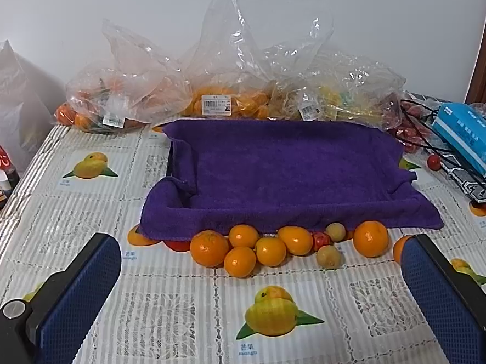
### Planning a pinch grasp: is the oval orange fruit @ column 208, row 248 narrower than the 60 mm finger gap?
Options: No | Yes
Yes

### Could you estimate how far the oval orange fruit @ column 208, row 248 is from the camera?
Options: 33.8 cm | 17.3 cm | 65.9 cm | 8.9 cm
33.8 cm

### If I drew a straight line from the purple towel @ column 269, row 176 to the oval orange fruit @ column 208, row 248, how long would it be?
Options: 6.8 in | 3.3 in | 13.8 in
6.8 in

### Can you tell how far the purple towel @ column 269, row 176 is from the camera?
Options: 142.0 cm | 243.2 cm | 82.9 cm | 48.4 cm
48.4 cm

